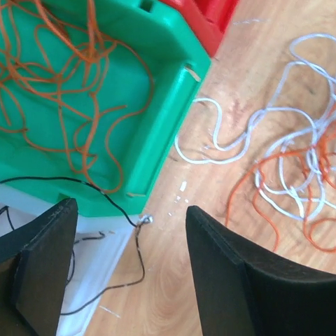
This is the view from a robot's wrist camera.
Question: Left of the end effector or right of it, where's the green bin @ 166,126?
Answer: right

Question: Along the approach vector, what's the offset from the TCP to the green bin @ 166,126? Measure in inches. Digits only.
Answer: 2.9

